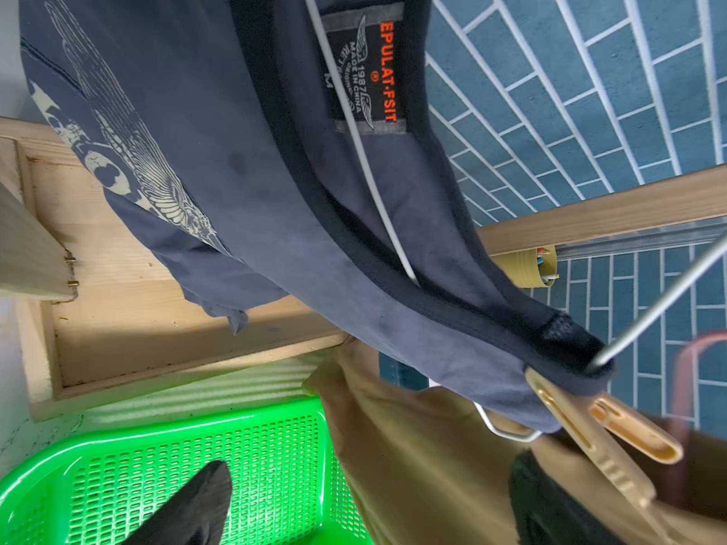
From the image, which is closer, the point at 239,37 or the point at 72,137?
the point at 239,37

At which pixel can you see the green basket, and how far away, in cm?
[107,472], 30.7 cm

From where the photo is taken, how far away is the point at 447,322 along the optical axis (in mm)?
161

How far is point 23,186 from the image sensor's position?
0.889 ft

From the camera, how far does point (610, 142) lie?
43.9cm

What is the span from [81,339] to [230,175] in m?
0.26

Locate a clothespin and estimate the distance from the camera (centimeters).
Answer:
(601,433), 12.0 centimeters

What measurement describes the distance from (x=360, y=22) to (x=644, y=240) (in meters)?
0.78

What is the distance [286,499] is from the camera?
0.42 meters

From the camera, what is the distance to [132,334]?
335 millimetres

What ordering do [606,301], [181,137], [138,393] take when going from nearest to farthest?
[181,137] < [138,393] < [606,301]

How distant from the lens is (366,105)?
148 mm

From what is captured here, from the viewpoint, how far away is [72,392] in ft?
0.92

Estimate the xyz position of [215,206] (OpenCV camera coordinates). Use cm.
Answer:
(-10.4, -4.2, 21.9)

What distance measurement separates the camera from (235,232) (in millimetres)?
225

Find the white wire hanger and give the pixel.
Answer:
(364, 163)

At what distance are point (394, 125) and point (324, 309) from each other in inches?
5.01

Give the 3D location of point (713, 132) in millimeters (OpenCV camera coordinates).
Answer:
(445, -166, 395)

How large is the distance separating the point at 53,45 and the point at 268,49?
5.78 inches

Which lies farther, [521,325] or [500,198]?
[500,198]
